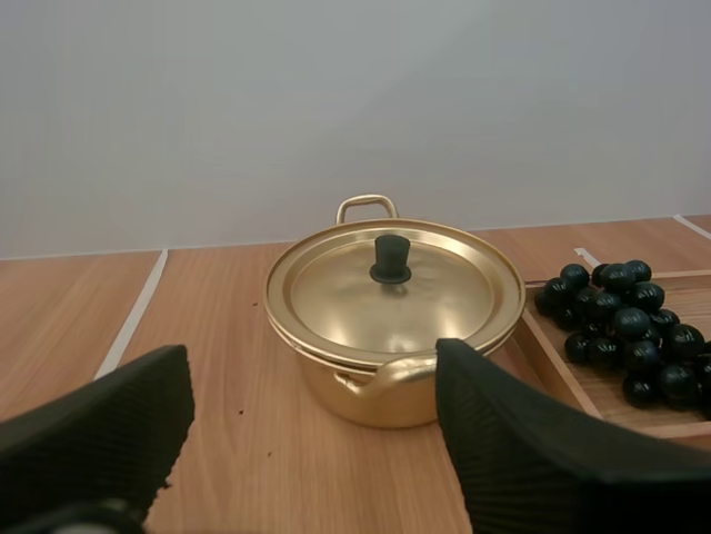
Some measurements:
To crop away whatever lies beyond the lid @ [389, 298], on the side opposite the grapes @ [628, 327], which edge of the image would you trim, left or right?
Answer:
left
After turning the image a quarter turn clockwise, would the lid @ [389, 298] sit below or above the grapes @ [628, 327]?
Answer:
above
